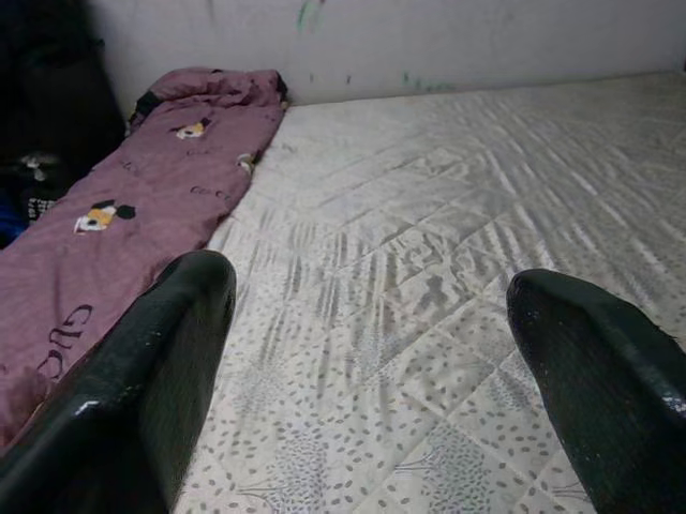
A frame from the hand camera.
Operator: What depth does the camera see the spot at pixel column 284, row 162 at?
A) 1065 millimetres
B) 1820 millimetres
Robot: A
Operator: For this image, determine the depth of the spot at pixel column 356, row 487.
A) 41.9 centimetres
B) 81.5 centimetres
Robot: A
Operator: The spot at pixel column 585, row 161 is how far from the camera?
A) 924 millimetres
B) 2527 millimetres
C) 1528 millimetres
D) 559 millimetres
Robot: A
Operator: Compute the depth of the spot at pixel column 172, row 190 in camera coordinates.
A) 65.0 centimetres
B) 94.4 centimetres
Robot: B
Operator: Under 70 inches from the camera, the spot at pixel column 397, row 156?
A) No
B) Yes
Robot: B
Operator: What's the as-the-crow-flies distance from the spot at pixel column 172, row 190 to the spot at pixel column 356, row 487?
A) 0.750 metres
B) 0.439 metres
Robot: A
